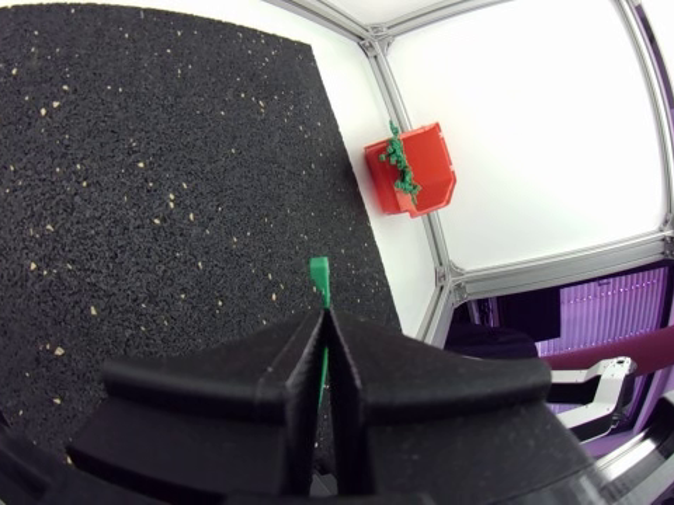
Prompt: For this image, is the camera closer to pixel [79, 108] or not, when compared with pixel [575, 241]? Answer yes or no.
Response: Yes

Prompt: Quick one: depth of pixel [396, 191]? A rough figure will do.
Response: 21 inches

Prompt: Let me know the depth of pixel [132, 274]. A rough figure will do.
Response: 7 inches

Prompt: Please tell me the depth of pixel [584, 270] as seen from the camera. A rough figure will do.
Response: 27 inches

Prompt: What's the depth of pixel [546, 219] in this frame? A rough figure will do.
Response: 28 inches

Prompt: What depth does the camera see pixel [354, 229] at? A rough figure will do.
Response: 18 inches

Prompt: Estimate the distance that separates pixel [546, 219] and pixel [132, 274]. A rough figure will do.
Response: 34 inches

